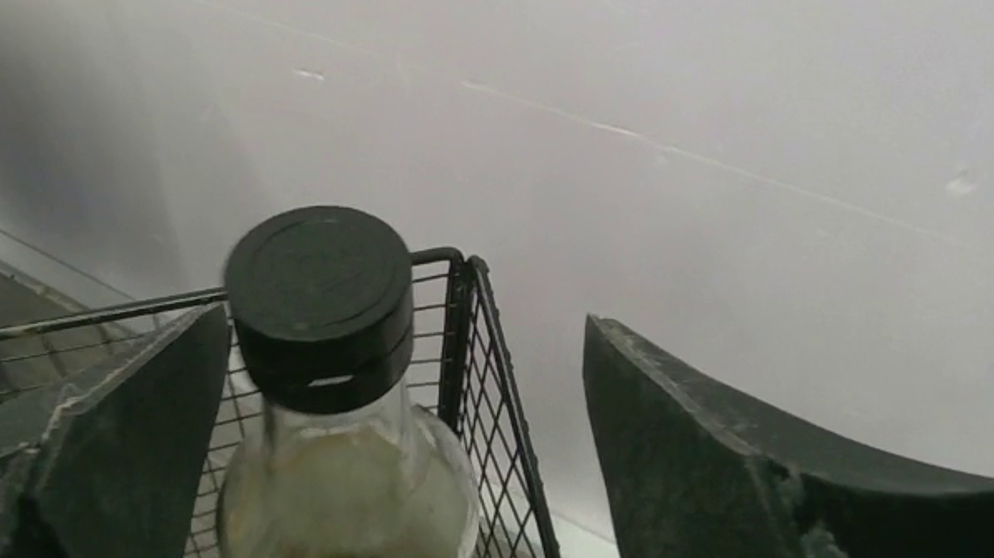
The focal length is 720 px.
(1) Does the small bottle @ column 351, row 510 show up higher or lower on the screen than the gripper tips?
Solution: lower
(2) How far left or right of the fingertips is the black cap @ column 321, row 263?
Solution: 1.2 cm to the left
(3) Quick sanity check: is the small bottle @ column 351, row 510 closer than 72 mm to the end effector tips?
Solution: yep
